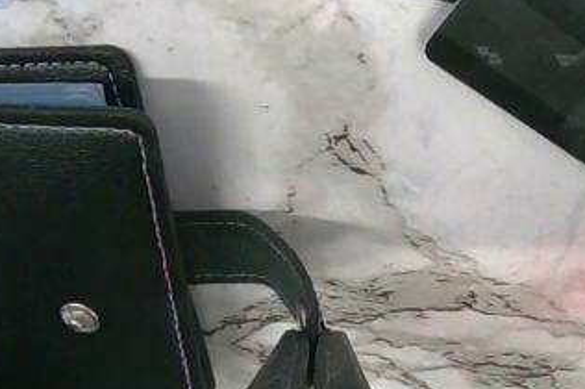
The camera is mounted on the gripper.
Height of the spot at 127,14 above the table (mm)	0
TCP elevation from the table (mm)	30
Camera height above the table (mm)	131
